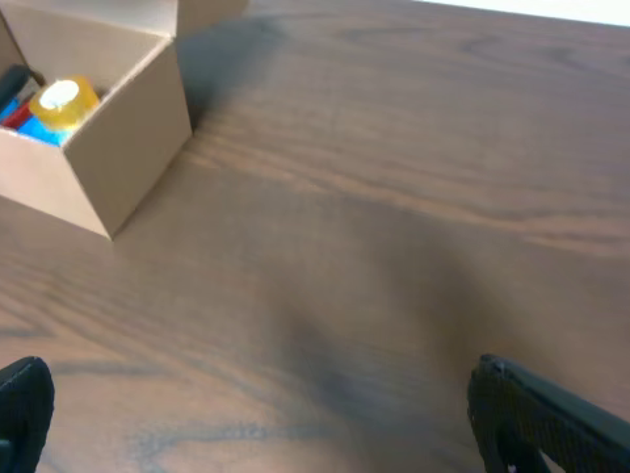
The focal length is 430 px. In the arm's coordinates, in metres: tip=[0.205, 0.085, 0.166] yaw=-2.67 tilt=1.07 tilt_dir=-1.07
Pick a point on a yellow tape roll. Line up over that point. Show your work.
Yellow tape roll: pixel (64, 103)
Where the gripper would land: below the image
Error right in the image ~ -0.163 m
Error up in the image ~ 0.259 m
Image right, in the arm's axes = (cos(yaw), sin(yaw)) = (cos(-2.67), sin(-2.67)) = (-0.891, -0.454)
Image up, in the arm's axes = (-sin(yaw), cos(yaw)) = (0.454, -0.891)
Move = error right * image right + error up * image up = -0.163 * (-0.891, -0.454) + 0.259 * (0.454, -0.891) = (0.263, -0.157) m
Target = tip + move = (0.205, 0.085) + (0.263, -0.157) = (0.468, -0.072) m
Length of the move = sqrt(0.263**2 + (-0.157)**2) = 0.306 m
Lined up already (within 0.02 m)? 0.306 >= 0.02, so no
